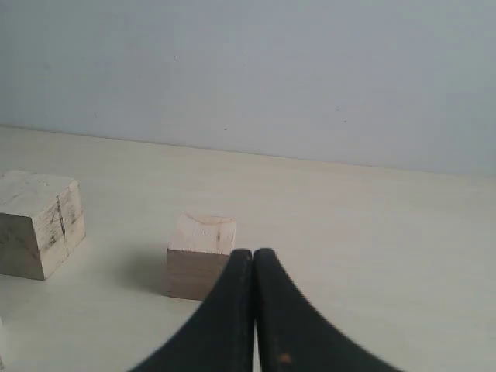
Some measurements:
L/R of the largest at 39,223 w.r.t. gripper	left
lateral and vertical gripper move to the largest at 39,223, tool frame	left: 19.8cm, then down: 10.3cm
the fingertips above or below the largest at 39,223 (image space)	below
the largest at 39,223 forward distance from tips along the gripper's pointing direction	23.1cm
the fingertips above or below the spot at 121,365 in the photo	above
